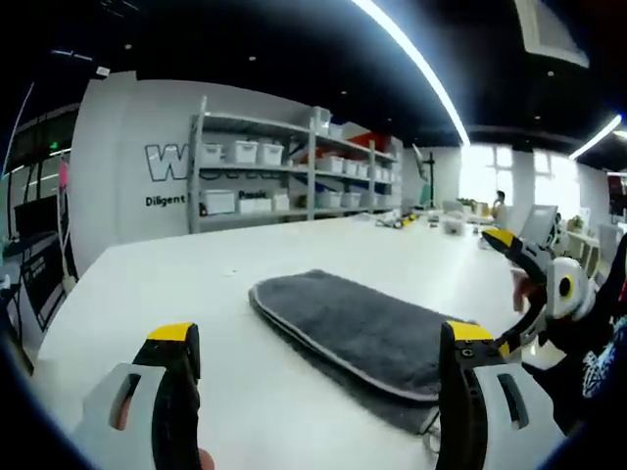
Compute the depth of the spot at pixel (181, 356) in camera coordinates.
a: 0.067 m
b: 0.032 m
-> a
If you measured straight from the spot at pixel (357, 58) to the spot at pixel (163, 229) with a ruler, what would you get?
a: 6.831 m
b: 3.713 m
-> b
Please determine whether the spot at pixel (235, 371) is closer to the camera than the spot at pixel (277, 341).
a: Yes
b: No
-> a
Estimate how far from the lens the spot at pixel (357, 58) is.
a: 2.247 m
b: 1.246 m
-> a
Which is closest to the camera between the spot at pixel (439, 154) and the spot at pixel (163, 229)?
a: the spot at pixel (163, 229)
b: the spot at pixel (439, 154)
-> a
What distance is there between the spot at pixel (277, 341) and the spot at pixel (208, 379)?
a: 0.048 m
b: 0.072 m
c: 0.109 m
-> c
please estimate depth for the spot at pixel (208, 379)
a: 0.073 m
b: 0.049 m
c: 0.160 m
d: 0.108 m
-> c
